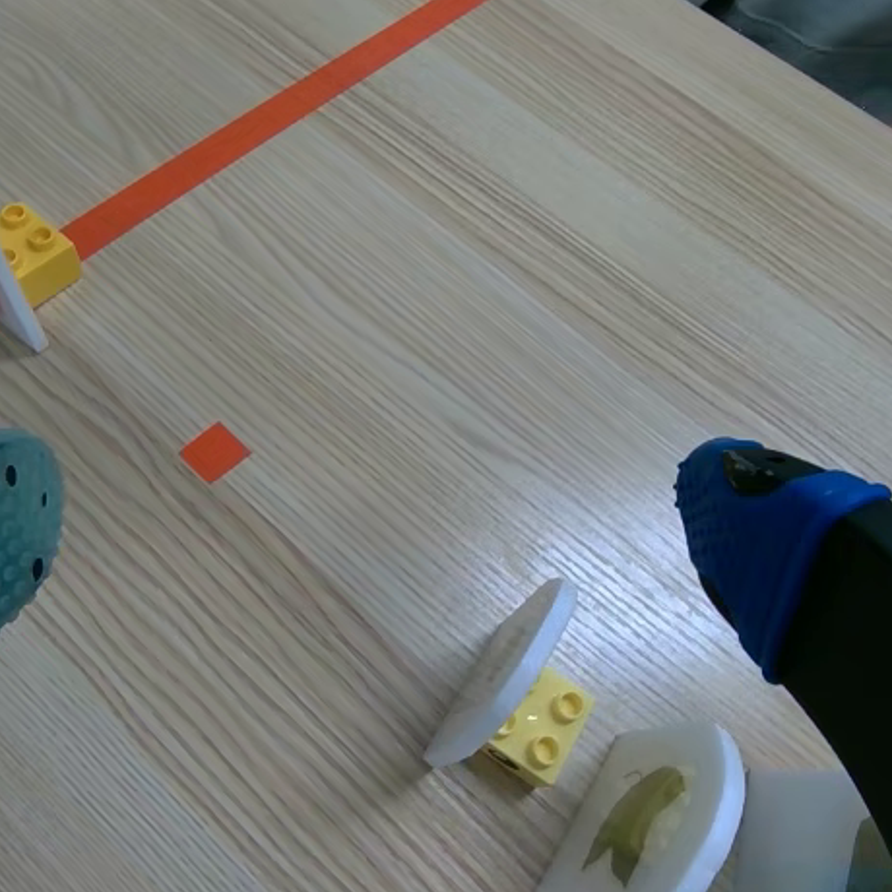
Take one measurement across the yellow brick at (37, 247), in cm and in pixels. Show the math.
True span ≈ 3.7 cm
Endpoints: (14, 203), (59, 289)
Span in the image = √((59 - 14)² + (289 - 203)²) = 97 px
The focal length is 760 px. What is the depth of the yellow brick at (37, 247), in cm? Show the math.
Distance = focal length × true span / span in the image = 760 × 3.7 / 97 = 29.0 cm
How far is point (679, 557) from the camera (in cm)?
29.6
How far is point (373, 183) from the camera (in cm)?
35.8
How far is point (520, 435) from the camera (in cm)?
31.0
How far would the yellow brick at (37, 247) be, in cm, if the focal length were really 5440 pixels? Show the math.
Distance = focal length × true span / span in the image = 5440 × 3.7 / 97 = 207.5 cm
